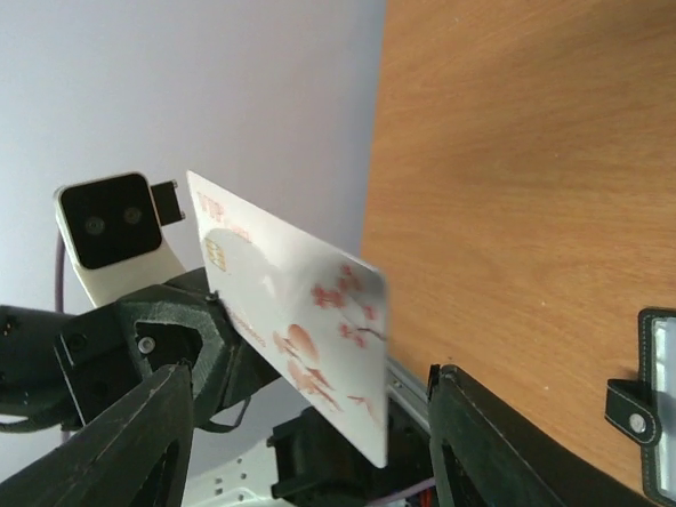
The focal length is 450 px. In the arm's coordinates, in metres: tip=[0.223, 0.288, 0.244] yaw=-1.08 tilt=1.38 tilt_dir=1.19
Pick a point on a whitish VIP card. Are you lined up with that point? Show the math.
Whitish VIP card: pixel (304, 300)
Spot straight below the gripper: (353, 389)
Error right in the picture ≈ -0.003 m
Error up in the picture ≈ 0.020 m
Picture right, in the arm's axes = (cos(yaw), sin(yaw)) = (cos(-1.08), sin(-1.08)) = (0.471, -0.882)
Picture up, in the arm's axes = (-sin(yaw), cos(yaw)) = (0.882, 0.471)
Move = error right × picture right + error up × picture up = -0.003 × (0.471, -0.882) + 0.020 × (0.882, 0.471) = (0.016, 0.012) m
New position = tip + move = (0.223, 0.288) + (0.016, 0.012) = (0.239, 0.300) m
Distance to move = √(0.016² + 0.012²) = 0.02000 m
Lined up (within 0.02 m)? 0.02000 ≥ 0.02, so no
